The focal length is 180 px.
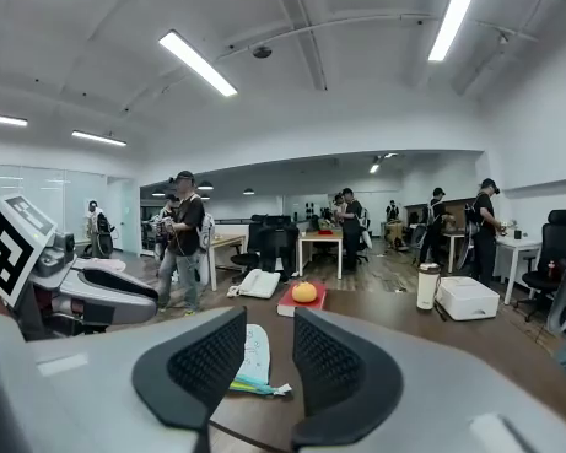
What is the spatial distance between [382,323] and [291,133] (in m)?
3.296

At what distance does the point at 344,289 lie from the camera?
2.764m

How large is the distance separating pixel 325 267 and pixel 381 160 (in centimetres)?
398.3

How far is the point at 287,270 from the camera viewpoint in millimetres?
2303

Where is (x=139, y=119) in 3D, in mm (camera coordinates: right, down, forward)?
(-3488, -2616, 3344)

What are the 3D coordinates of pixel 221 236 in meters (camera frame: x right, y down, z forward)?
(-1.100, 0.181, 3.188)

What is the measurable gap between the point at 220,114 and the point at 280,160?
69.55 inches

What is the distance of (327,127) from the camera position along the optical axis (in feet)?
9.764

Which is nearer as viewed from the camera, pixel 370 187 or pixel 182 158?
pixel 182 158

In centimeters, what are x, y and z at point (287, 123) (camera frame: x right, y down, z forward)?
(11.0, -191.2, 314.1)

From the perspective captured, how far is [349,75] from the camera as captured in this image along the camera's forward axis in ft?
8.550

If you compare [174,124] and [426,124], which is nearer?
[426,124]

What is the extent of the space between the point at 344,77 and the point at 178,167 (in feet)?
13.380

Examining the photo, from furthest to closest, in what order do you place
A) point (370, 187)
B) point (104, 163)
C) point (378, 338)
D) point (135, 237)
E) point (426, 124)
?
1. point (370, 187)
2. point (135, 237)
3. point (104, 163)
4. point (426, 124)
5. point (378, 338)

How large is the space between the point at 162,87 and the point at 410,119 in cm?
454.9

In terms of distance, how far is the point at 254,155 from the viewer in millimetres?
3405

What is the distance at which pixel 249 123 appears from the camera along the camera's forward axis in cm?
332.6

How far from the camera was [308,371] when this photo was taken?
8.7cm

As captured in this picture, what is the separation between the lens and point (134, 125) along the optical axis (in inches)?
137.96

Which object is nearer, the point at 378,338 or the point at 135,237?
the point at 378,338

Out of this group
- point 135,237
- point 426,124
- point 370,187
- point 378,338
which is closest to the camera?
point 378,338

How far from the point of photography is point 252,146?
3.398 metres

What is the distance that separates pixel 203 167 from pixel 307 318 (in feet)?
14.191
